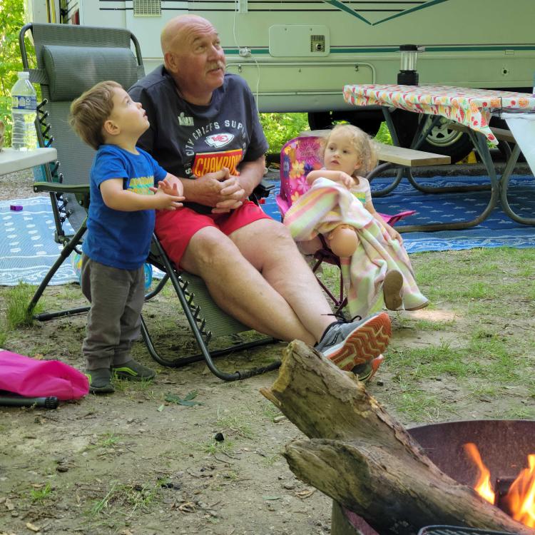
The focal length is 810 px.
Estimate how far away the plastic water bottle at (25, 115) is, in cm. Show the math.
Edge pixels: (23, 71), (24, 149)
Physical size ≈ 29.9 cm
Size in the image = √((24 − 23)² + (149 − 71)²) = 78 px
Distance = focal length × physical size ÷ size in the image = 810 × 29.9 ÷ 78 = 310.5 cm
